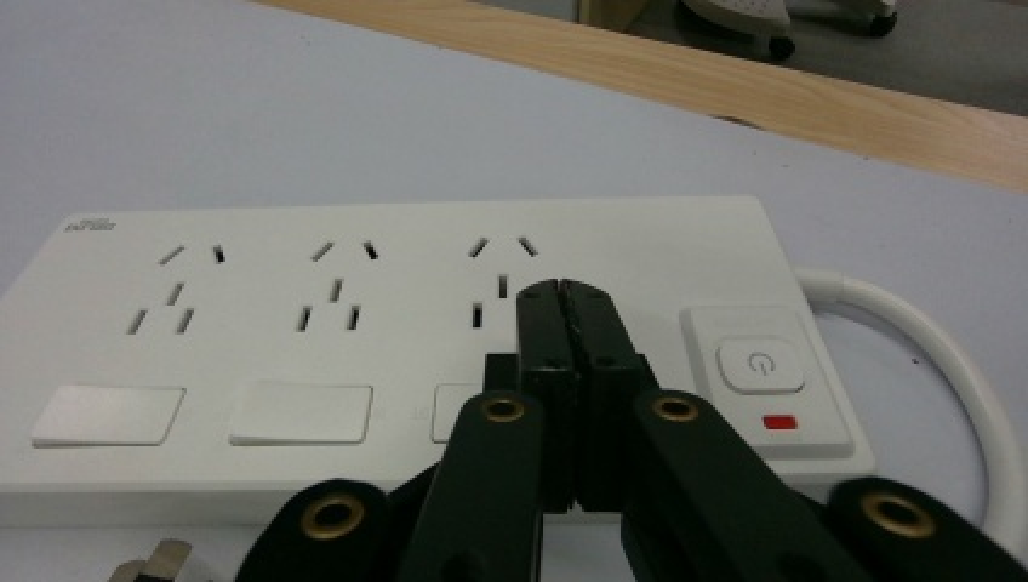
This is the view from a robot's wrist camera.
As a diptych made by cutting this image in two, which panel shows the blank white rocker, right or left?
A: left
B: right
A
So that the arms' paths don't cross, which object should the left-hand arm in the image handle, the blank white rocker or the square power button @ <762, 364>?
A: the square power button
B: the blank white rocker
B
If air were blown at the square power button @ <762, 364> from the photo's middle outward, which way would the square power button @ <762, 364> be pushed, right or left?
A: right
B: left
A
